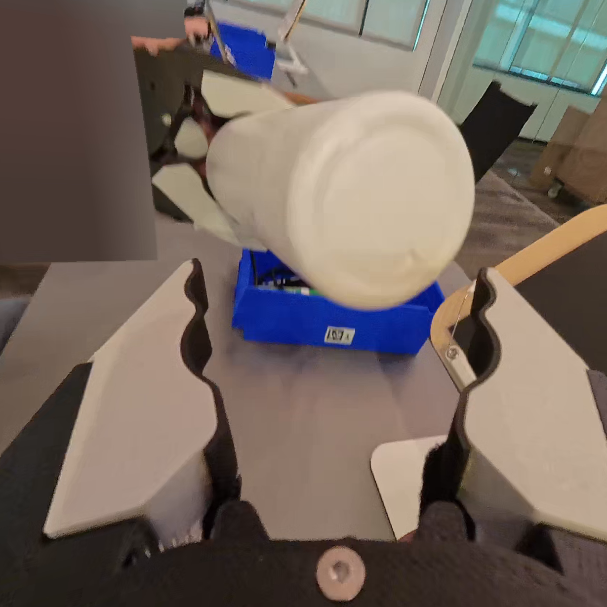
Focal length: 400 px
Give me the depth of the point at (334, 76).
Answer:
483.4 centimeters or so.
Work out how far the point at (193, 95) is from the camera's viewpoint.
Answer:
Maybe 30.0 centimeters.
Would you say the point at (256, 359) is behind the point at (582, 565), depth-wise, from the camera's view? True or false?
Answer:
True
